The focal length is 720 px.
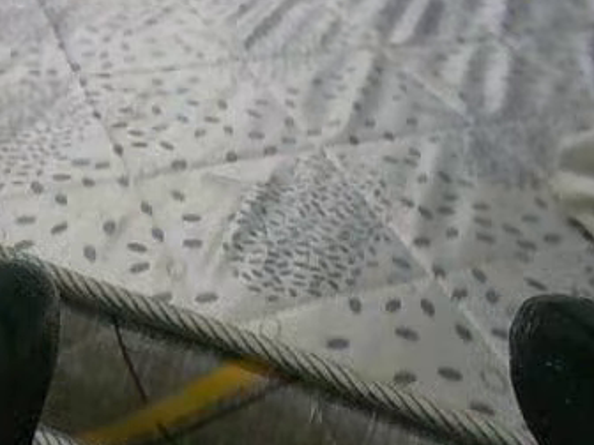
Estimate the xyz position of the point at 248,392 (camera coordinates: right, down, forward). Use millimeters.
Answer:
(-18, 61, 255)

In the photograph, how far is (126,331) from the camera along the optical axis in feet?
0.872

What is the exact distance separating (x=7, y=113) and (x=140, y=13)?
147mm

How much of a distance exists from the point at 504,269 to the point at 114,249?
164mm

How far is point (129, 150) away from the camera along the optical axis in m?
0.346

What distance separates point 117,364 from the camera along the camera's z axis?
265 mm

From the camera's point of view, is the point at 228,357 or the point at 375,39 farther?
the point at 375,39

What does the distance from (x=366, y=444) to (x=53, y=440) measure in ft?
0.410

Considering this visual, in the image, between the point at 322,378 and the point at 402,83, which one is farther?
the point at 402,83

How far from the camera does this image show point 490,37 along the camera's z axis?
1.668 ft

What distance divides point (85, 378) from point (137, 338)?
27mm

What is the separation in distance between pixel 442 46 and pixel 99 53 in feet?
0.722

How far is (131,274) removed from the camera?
28.0 centimetres

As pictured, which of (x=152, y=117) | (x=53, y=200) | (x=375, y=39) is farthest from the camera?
(x=375, y=39)

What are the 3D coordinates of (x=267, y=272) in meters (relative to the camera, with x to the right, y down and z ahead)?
(-0.012, 0.021, 0.290)

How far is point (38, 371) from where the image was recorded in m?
0.091

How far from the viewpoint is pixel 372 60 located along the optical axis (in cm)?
45.5

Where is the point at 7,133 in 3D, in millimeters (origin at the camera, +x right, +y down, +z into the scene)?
(-142, -44, 347)

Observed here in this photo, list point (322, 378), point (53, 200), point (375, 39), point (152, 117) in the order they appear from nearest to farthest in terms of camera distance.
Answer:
point (322, 378)
point (53, 200)
point (152, 117)
point (375, 39)

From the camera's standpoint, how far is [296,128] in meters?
0.380

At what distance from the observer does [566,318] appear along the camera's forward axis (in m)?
0.092

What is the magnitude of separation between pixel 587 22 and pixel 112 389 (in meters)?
0.457
